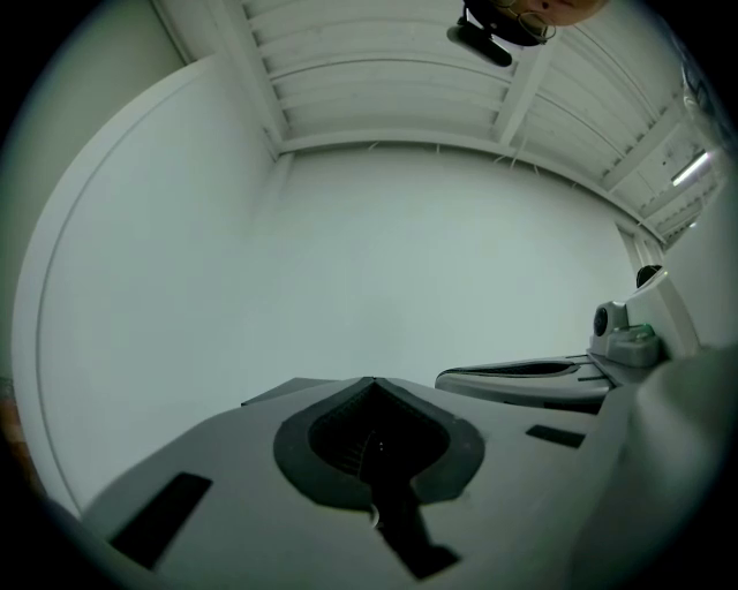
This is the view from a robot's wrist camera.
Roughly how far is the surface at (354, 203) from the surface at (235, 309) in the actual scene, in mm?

1067

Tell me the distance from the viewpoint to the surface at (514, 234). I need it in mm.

1069

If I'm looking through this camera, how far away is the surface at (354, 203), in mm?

1156

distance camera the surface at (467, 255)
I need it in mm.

1035

